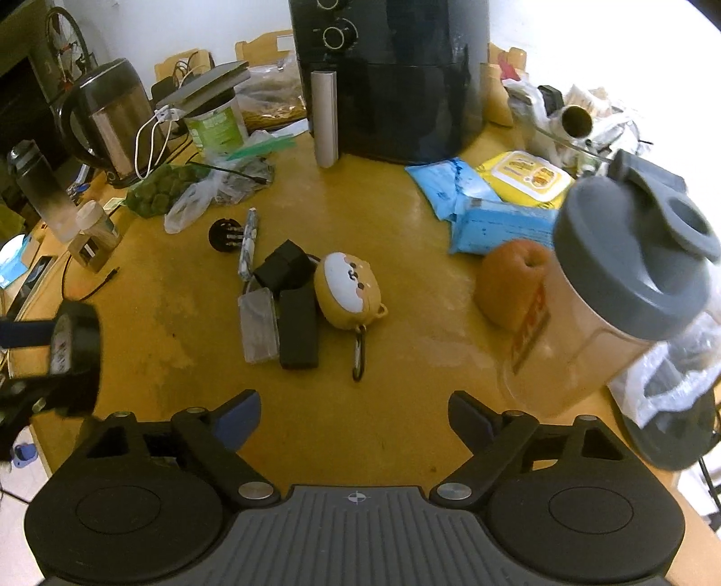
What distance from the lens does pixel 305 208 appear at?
40.3 centimetres

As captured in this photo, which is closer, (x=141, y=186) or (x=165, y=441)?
(x=165, y=441)

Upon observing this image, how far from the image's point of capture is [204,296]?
0.341 m

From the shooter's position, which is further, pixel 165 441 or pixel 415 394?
pixel 415 394

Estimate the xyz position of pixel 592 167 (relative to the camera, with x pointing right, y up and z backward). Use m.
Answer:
(0.296, 0.183, -0.318)

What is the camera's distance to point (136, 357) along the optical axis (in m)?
0.307

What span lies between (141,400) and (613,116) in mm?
573

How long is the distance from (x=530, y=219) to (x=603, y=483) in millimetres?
307

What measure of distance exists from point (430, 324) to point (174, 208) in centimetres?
38.0

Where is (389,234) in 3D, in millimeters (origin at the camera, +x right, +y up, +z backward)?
(36, 87, -362)

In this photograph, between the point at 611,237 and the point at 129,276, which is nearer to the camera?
the point at 611,237

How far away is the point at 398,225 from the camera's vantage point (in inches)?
14.52

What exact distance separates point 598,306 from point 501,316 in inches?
5.88

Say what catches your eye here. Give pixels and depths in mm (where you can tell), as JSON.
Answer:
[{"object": "green-labelled tub", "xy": [216, 126], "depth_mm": 453}, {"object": "orange fruit", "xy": [509, 284], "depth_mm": 244}, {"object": "black block", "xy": [298, 327], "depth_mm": 280}, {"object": "dog-faced earbud case", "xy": [349, 289], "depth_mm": 269}, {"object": "clear flat case", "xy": [259, 325]}, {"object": "patterned pen", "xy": [248, 244], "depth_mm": 346}]

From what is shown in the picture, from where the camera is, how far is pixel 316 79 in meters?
0.318

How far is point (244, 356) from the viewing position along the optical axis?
11.64 inches

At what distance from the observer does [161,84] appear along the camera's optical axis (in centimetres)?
54.3

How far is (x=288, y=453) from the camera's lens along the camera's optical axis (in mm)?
244
